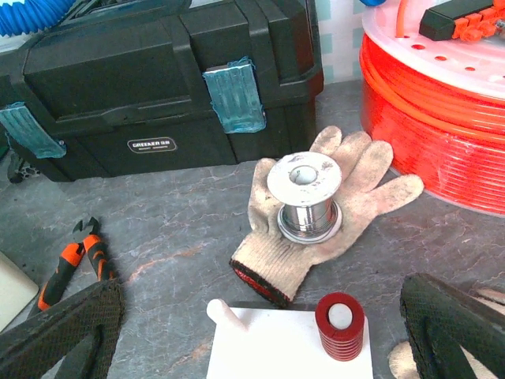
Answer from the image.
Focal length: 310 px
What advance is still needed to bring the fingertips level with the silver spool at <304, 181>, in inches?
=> approximately 6.7 inches
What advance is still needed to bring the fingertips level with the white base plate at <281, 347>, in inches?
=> approximately 3.2 inches
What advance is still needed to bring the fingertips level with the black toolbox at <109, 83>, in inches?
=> approximately 9.5 inches
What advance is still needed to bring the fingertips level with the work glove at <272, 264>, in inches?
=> approximately 5.7 inches
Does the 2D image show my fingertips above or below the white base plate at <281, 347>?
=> above
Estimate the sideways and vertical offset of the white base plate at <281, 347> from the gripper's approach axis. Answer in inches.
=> right: 0.8 inches / down: 5.4 inches
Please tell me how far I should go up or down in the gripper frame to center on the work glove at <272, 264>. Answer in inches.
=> down: 4.4 inches
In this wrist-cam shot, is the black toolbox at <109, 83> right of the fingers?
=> nope
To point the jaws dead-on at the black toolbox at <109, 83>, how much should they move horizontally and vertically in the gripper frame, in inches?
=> left: 5.7 inches / up: 1.2 inches
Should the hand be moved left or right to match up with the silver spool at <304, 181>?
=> right
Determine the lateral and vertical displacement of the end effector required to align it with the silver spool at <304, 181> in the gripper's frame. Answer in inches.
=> right: 1.7 inches / down: 1.7 inches
